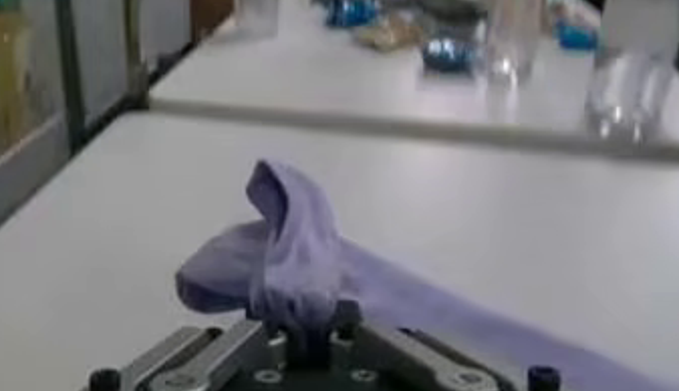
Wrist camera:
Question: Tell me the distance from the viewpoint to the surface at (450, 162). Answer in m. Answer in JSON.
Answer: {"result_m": 0.556}

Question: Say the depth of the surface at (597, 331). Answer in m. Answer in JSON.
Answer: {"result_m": 0.377}

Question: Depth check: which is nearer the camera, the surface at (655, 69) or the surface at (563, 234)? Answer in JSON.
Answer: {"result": "surface at (563, 234)"}

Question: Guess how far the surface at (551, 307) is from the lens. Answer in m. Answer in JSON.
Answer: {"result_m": 0.392}

